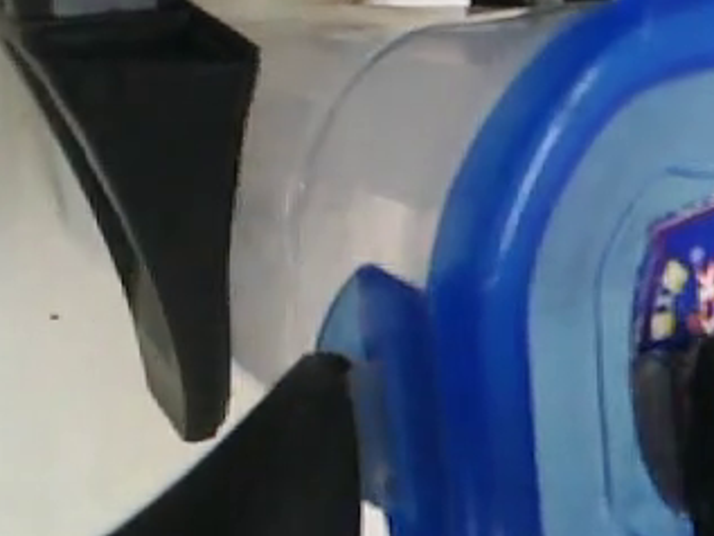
For this image, determine the depth of the spot at (179, 201). Use metres. Answer in a sentence.
The depth is 0.145 m.
Okay, the spot at (97, 260) versus the spot at (685, 88): which one's closer to the camera? Tell me briefly.
Should be the spot at (685, 88).
Compare the spot at (23, 397) with the spot at (631, 161): which one is closer to the camera? Answer in a sentence.
The spot at (631, 161) is closest.
Depth estimate for the spot at (498, 449), please. Use metres. Answer in a sentence.
It's about 0.111 m away.
